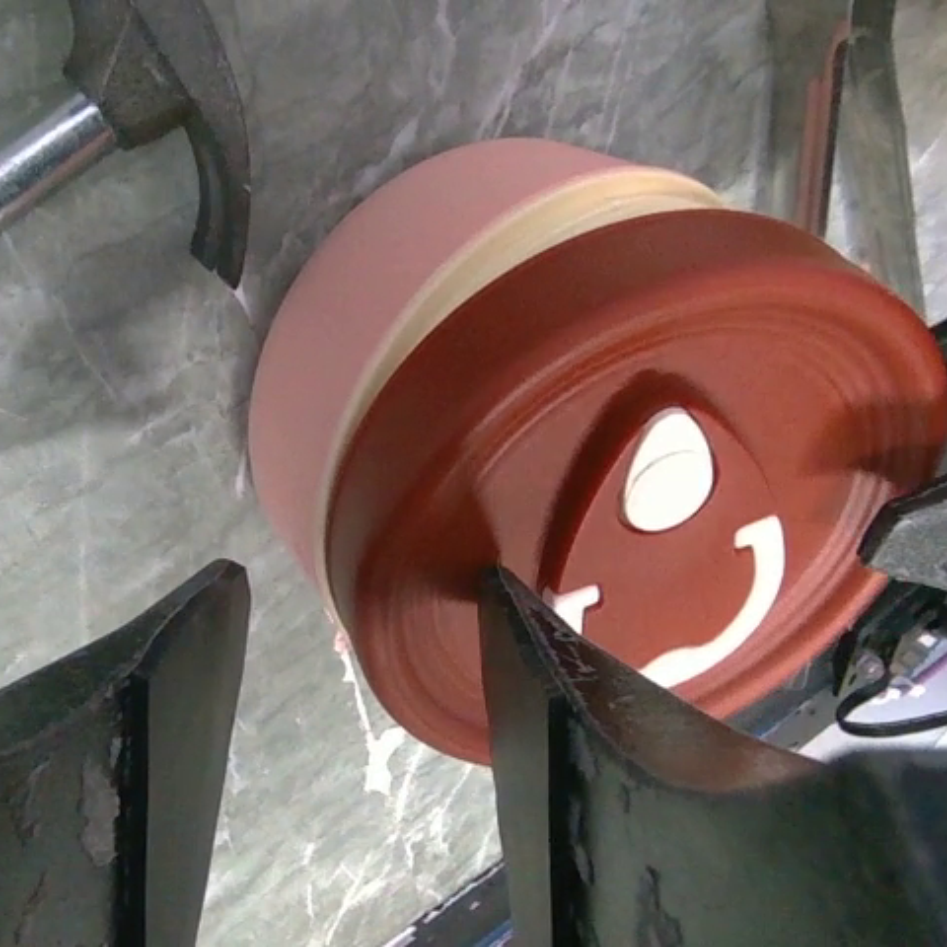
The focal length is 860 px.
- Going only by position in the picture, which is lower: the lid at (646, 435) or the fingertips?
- In the picture, the fingertips appear lower than the lid at (646, 435).
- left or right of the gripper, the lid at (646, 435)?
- The answer is right.
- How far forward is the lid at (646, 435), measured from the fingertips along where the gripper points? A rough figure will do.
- The lid at (646, 435): 1 centimeter.
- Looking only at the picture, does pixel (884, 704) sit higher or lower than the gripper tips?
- In the picture, pixel (884, 704) appears lower than the gripper tips.
